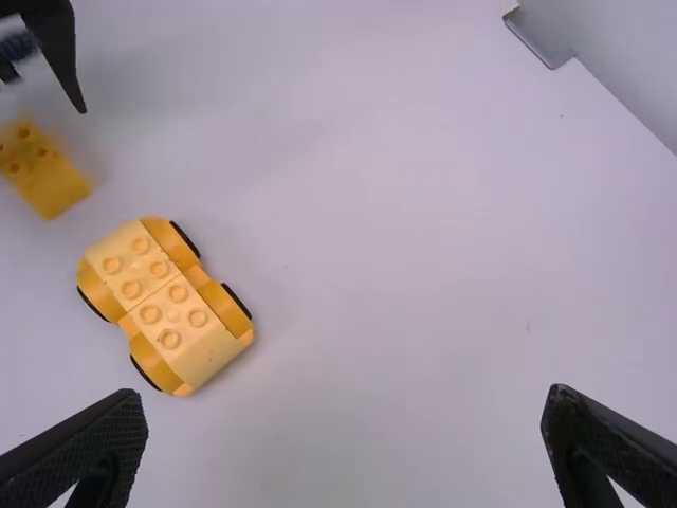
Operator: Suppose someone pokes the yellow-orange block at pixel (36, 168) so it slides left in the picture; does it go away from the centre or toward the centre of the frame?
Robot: away from the centre
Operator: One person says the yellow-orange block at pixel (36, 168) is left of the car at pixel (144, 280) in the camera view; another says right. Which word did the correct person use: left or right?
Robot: left
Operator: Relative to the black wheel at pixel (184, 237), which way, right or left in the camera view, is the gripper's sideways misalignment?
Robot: right
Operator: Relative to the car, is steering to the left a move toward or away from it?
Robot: toward
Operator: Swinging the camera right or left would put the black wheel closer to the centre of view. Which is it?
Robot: left
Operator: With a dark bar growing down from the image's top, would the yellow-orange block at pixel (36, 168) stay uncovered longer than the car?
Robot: no
